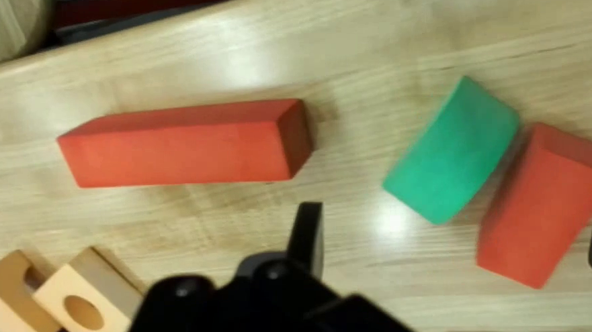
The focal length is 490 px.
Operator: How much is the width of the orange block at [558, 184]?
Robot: Approx. 1.7in
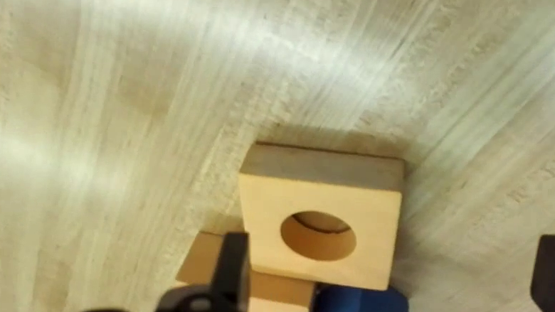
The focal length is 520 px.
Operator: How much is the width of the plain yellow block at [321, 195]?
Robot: Approx. 3.0in
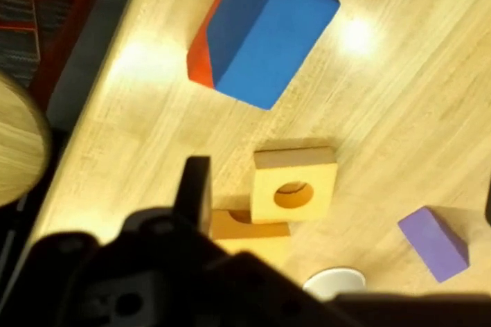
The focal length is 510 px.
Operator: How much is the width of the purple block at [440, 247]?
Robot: Approx. 1.7in
